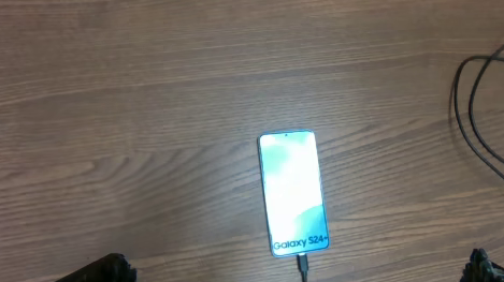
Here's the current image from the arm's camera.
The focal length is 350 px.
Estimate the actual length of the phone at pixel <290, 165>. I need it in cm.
15.6
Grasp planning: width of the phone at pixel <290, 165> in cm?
7.6
